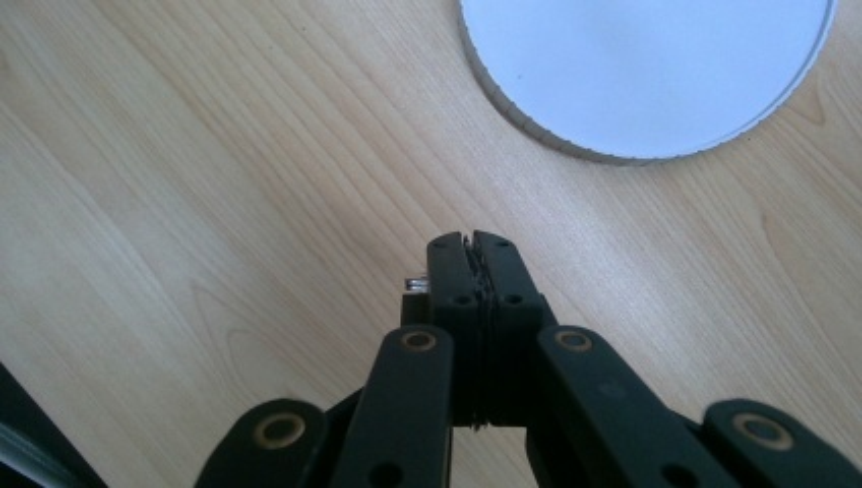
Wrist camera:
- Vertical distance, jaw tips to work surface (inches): 4
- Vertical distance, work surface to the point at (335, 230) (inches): 0
